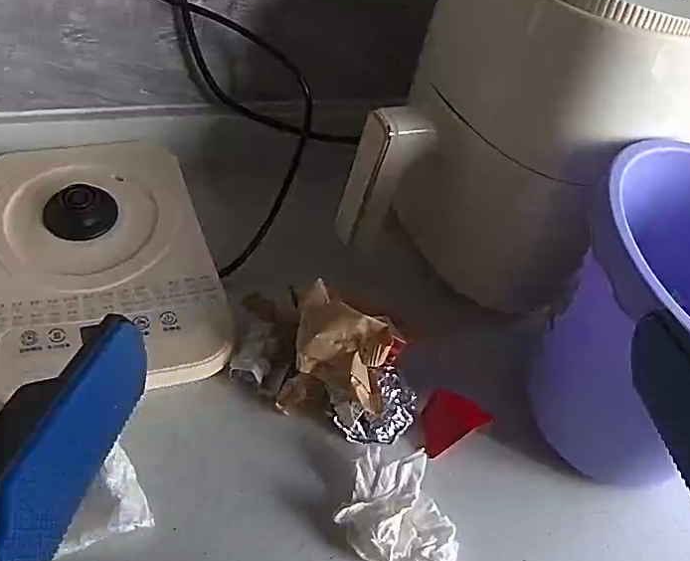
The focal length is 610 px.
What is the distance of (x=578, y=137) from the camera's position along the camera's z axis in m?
0.352

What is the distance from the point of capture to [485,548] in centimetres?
34.2

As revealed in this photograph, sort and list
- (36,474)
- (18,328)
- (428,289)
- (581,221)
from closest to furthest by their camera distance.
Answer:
(36,474) → (18,328) → (581,221) → (428,289)

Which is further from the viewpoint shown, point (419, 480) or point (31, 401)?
point (419, 480)

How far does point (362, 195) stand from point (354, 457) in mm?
181

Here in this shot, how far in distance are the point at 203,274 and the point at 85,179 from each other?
0.134 meters

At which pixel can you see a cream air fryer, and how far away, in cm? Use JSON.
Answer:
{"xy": [566, 105], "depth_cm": 34.2}

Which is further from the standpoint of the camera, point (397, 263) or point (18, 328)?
point (397, 263)

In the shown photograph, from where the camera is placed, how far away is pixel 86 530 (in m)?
0.300

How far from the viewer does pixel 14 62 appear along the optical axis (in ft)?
1.364

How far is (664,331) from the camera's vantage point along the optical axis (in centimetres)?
9.7

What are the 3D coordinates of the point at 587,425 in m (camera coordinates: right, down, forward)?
(0.143, 0.093, 0.346)

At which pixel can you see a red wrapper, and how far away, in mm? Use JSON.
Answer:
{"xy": [452, 421], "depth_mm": 375}

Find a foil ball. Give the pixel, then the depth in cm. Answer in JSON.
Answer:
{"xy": [380, 405], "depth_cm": 35.0}

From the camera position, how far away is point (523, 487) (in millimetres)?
375

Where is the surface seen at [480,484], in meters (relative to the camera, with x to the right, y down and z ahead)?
(0.084, 0.134, 0.373)

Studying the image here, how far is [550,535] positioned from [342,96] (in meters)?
0.411

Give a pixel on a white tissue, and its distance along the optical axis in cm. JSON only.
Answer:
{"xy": [396, 518], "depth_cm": 33.8}

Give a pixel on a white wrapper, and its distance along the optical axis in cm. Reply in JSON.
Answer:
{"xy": [121, 493], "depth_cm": 31.8}

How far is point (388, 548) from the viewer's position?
1.082ft

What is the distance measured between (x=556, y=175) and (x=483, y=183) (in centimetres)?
5.4

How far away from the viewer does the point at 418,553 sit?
1.086ft
